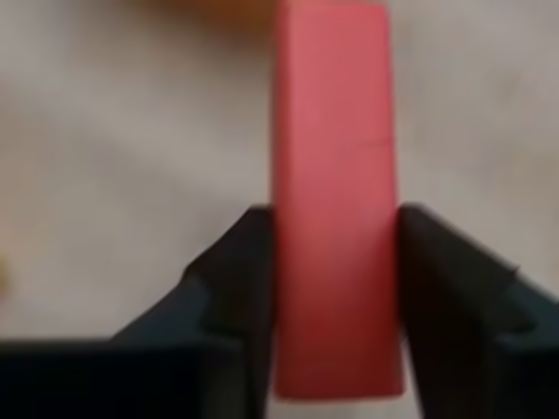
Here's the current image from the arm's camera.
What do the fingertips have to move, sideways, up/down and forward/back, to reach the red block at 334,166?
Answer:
2 millimeters left / 17 millimeters up / 7 millimeters back
